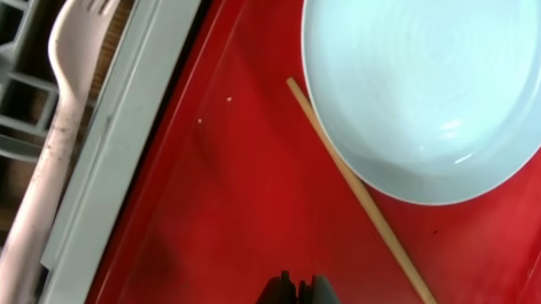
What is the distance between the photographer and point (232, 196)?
0.226m

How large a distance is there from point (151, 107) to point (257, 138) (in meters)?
0.115

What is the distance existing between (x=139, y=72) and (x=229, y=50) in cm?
10.7

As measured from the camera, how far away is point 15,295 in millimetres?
176

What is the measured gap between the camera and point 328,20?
8.56 inches

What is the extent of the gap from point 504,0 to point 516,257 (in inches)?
7.04

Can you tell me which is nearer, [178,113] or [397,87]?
[178,113]

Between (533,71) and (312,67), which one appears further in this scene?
(533,71)

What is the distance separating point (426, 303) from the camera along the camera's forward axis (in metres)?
0.279

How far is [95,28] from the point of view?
0.173 metres

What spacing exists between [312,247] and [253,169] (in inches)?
2.31

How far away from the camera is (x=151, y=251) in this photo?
0.218 metres

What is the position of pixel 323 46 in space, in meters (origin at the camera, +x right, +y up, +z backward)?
(0.027, 0.054, -0.219)

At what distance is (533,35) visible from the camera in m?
0.260

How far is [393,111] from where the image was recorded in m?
0.239

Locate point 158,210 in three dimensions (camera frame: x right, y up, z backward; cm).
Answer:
(-5.4, -2.9, -21.5)

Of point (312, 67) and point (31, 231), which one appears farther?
point (312, 67)

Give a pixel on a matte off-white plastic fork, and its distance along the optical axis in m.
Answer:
(54, 158), 0.170 m
